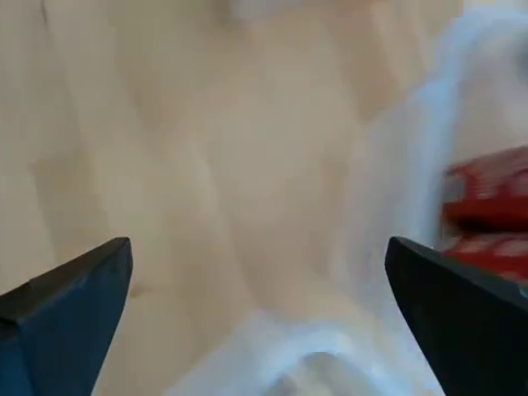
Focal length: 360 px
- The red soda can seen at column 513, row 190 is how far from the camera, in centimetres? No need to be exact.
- 24cm.
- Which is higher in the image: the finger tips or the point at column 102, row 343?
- The finger tips.
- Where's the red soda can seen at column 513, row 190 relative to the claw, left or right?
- Right.
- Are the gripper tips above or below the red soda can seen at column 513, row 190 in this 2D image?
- Below.
